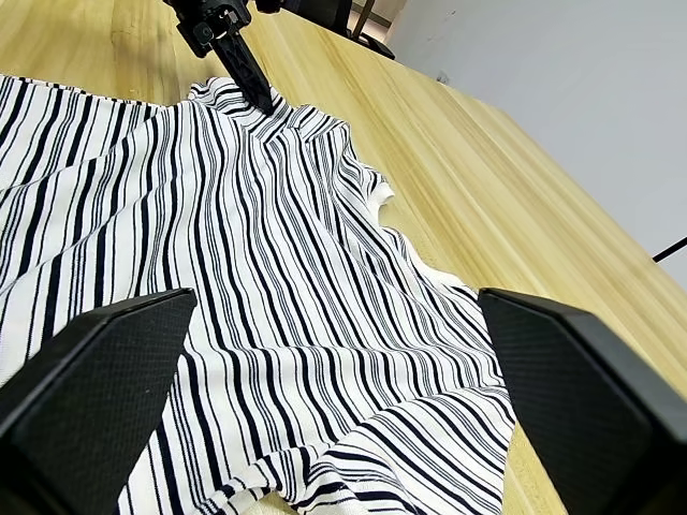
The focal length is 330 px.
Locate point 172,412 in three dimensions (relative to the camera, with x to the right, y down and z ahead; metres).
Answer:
(-0.077, 0.061, 0.148)

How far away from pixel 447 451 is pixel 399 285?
0.418 ft

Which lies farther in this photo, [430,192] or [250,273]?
[430,192]

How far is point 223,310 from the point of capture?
191 mm

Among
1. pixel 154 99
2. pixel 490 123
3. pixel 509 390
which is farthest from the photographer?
pixel 490 123

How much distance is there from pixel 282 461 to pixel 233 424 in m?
0.03

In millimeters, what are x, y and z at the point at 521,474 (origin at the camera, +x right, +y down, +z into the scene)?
(115, 126, 208)

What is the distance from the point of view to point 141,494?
12.6 cm

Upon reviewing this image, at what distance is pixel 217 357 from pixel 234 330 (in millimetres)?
21

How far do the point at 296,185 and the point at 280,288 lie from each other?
0.398ft

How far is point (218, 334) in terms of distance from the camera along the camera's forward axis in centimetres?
18.0

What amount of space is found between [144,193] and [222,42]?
0.577 ft

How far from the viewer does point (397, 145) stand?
47.7cm

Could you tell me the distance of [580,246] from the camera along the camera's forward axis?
55.4cm

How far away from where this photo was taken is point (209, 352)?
0.556 ft

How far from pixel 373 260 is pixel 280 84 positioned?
303 millimetres

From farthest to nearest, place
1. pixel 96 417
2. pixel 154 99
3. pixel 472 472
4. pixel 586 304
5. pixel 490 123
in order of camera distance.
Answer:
pixel 490 123 > pixel 586 304 > pixel 154 99 > pixel 472 472 > pixel 96 417

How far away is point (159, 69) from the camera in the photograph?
32.5cm

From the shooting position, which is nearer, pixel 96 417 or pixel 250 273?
pixel 96 417

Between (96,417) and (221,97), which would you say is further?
(221,97)

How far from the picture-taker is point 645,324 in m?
0.47

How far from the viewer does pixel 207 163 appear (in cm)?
26.1

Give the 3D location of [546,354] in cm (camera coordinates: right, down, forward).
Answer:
(4.3, 1.6, 6.8)
